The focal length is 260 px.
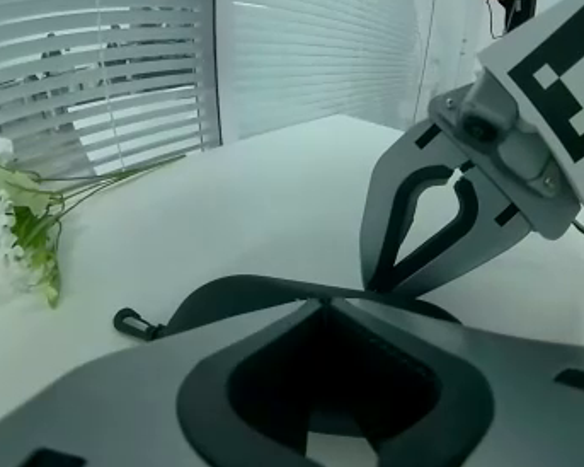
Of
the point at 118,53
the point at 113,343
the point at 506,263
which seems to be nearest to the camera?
the point at 113,343

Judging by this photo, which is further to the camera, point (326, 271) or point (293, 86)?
point (293, 86)

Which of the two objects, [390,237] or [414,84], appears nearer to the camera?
[390,237]

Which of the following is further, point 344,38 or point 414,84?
point 414,84

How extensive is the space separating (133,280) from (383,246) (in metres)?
0.181

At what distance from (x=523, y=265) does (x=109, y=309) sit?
1.122 ft

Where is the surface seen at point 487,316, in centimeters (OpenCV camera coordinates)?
(14.0, 6.8, 15.9)

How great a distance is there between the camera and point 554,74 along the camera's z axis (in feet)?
0.185

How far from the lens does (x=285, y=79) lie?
44.1 centimetres

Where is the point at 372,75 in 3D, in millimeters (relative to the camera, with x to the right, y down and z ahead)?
(240, -480, 664)

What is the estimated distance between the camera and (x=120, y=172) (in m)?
0.308

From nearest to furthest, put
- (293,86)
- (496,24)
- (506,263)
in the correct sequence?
(506,263), (293,86), (496,24)

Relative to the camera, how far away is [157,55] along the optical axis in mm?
274

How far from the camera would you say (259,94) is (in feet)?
1.369

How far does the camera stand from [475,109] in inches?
3.28

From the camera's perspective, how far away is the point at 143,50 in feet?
0.848

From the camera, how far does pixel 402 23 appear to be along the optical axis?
655 millimetres

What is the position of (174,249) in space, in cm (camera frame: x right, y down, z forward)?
(-10.0, 1.6, 21.7)

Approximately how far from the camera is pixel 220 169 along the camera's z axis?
1.104 ft

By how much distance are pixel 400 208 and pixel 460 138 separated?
53mm

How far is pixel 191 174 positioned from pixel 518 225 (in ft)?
1.110

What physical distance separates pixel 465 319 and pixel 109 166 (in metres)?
0.422

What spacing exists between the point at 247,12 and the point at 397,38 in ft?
2.152
